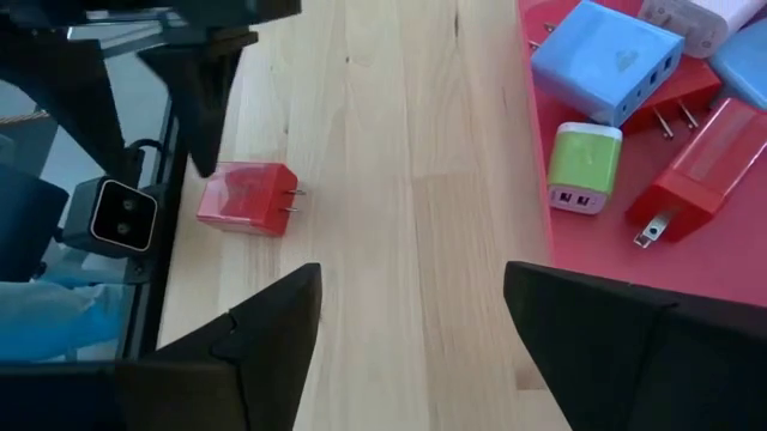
How far is the red block at x=248, y=193 laterally from where the fingertips are? Use cm. -> left 10.0 cm
Tell me the sideways distance I'd have to cover to line up with the red tray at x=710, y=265. Use cm. -> right 15.6 cm
Determine if the end effector, advanced 20 cm along its pointing direction, would still be short of the red block at x=248, y=193. -> no
What forward advance puts the fingertips level with the red tray? Use cm. -> 7.9 cm
